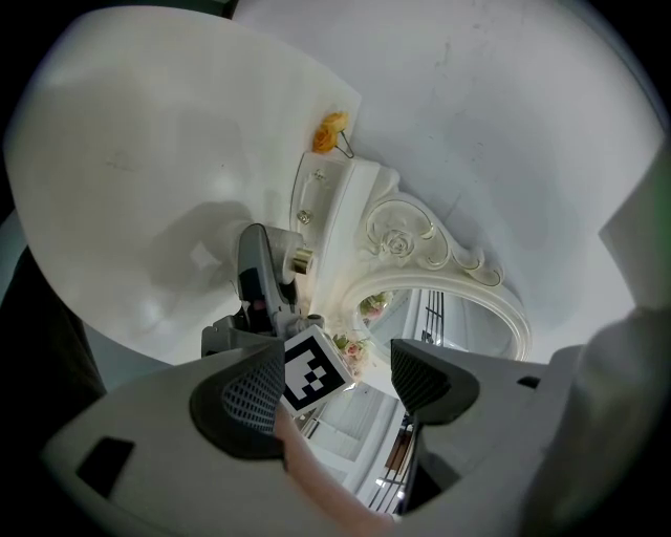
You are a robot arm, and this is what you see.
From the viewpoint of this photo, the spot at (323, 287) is 14.7 in away.
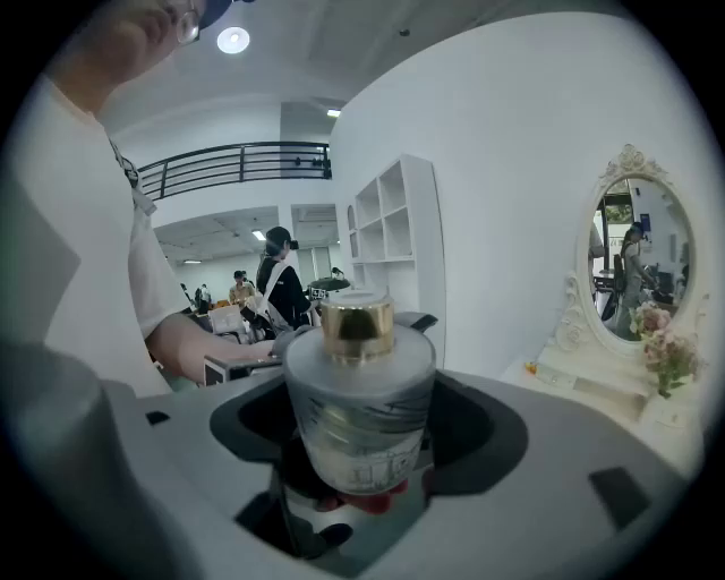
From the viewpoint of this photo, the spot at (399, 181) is 42.1 in away.
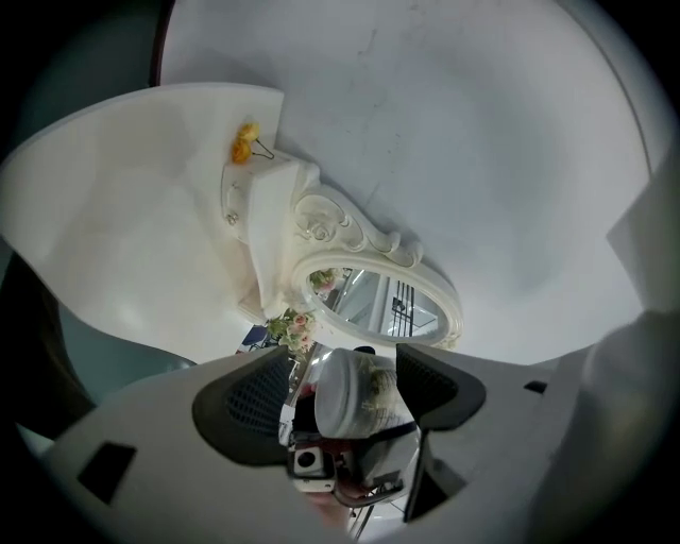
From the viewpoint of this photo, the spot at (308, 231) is 14.4 in away.
